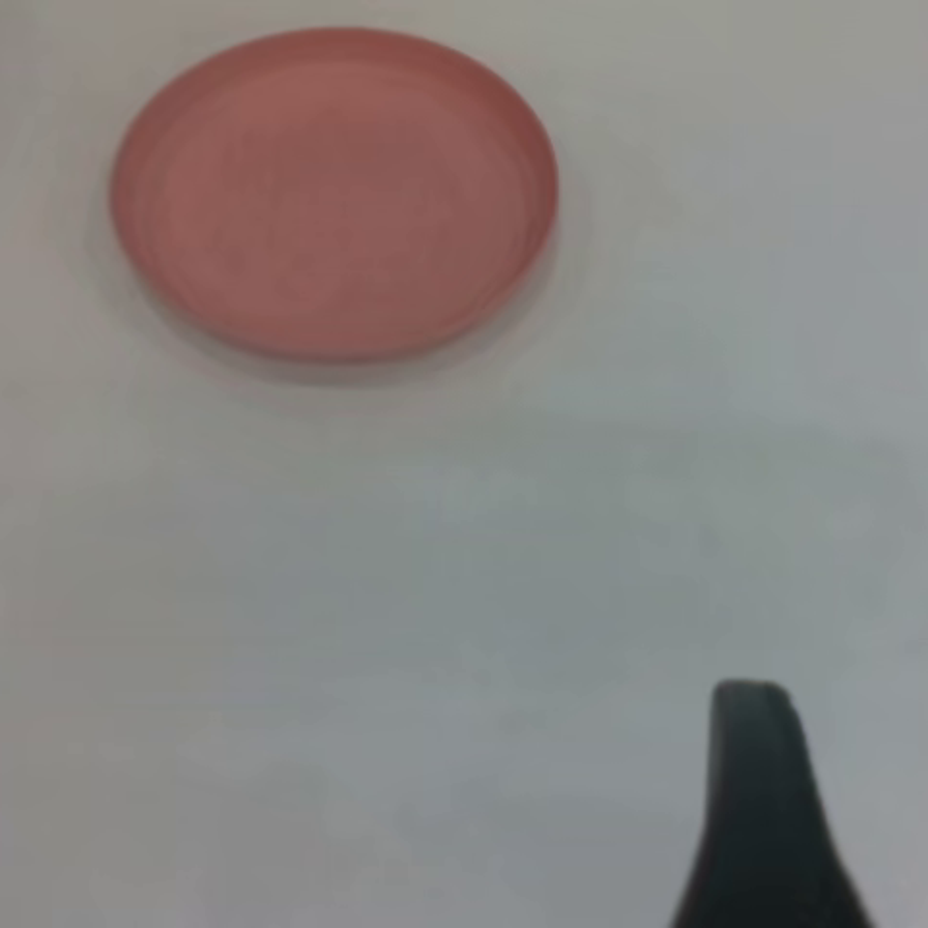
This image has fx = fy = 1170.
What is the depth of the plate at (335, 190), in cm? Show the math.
True size ≈ 20.7 cm
Edges: (111, 195), (557, 195)
Apparent size = 557 − 111 = 446 px
Distance = focal length × true size ÷ apparent size = 1170 × 20.7 ÷ 446 = 54.3 cm
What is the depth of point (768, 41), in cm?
64.3
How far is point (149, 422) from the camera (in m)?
0.50
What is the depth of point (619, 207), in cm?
57.4
